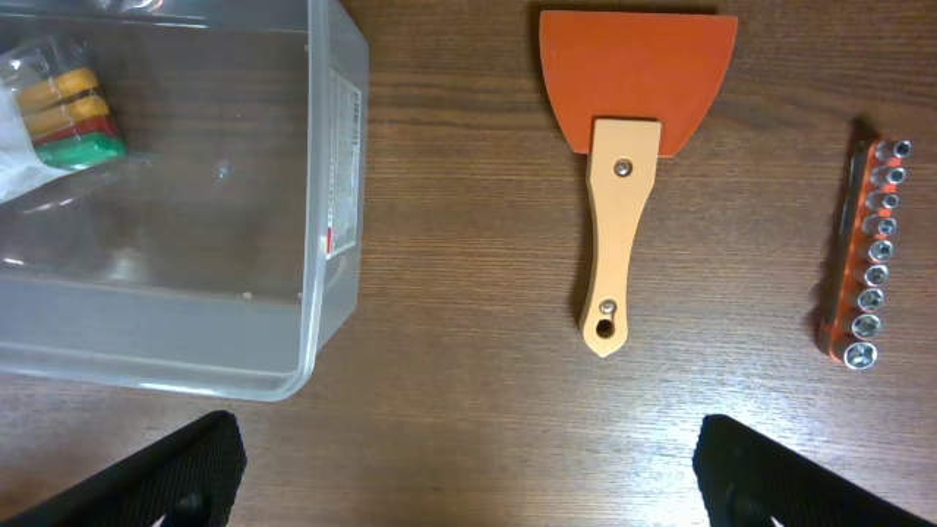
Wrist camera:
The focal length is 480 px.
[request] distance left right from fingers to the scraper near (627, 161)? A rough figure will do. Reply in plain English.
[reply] Close to 9cm right.
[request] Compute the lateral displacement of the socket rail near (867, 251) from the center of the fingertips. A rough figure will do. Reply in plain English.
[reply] It comes to 21cm right.
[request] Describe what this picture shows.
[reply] A gripper's two black fingers reach in over a brown wood-grain surface that holds a clear plastic bin with a few colourful items inside, a scraper with a wooden handle, and a row of metal sockets on a rail.
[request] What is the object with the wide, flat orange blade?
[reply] It is a scraper with a pale wooden handle.
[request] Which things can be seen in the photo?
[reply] A clear plastic bin with a clear bag of colourful items in it, an orange scraper, a set of metal sockets on a rail, and two black gripper fingers.
